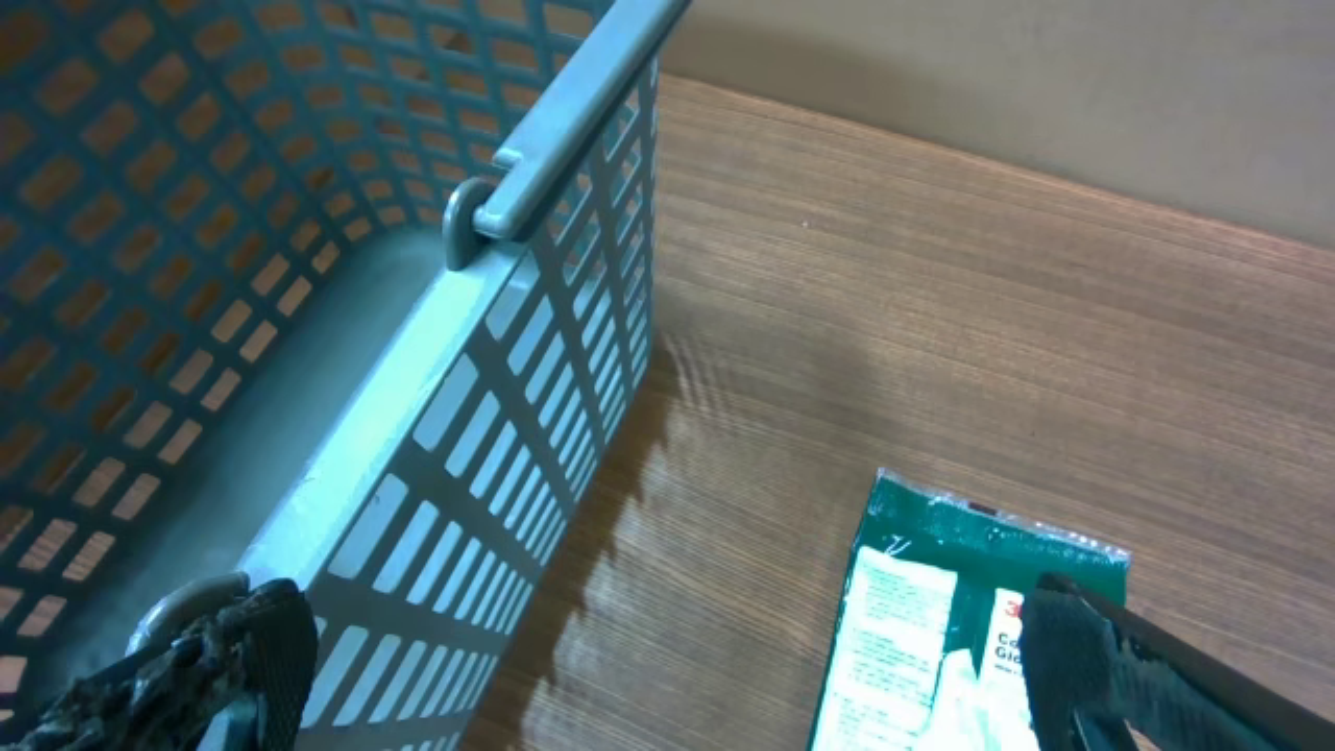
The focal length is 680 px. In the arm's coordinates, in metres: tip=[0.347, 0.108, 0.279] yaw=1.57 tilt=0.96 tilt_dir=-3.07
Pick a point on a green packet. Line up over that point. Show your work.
Green packet: at (948, 562)
Spot straight below the gripper: (718, 712)
Gap right in the picture ≈ 0.125 m
Gap up in the picture ≈ 0.073 m
Picture right, in the arm's axes = (cos(yaw), sin(yaw)) = (cos(1.57), sin(1.57)) = (0.001, 1.000)
Picture up, in the arm's axes = (-sin(yaw), cos(yaw)) = (-1.000, 0.001)
Move = gap right × picture right + gap up × picture up = 0.125 × (0.001, 1.000) + 0.073 × (-1.000, 0.001) = (-0.073, 0.125) m
Goal = tip + move = (0.347, 0.108) + (-0.073, 0.125) = (0.274, 0.233) m
Length of the move = √((-0.073)² + 0.125²) = 0.145 m
Already lined up (within 0.02 m)? 0.145 ≥ 0.02, so no
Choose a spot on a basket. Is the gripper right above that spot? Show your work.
Basket: at (326, 205)
Spot straight below the gripper: (718, 712)
Gap right in the picture ≈ -0.238 m
Gap up in the picture ≈ 0.282 m
Picture right, in the arm's axes = (cos(yaw), sin(yaw)) = (cos(1.57), sin(1.57)) = (0.001, 1.000)
Picture up, in the arm's axes = (-sin(yaw), cos(yaw)) = (-1.000, 0.001)
Move = gap right × picture right + gap up × picture up = -0.238 × (0.001, 1.000) + 0.282 × (-1.000, 0.001) = (-0.282, -0.238) m
Goal = tip + move = (0.347, 0.108) + (-0.282, -0.238) = (0.065, -0.130) m
Length of the move = √((-0.282)² + (-0.238)²) = 0.369 m
Lined up (within 0.02 m)? 0.369 ≥ 0.02, so no
